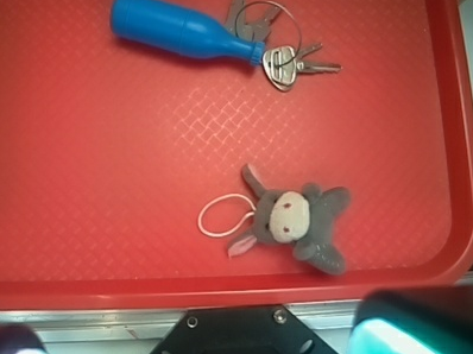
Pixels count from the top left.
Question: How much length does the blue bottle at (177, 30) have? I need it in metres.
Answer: 0.122

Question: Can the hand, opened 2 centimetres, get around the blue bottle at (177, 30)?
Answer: No.

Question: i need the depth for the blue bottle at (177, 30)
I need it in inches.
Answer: 11.8

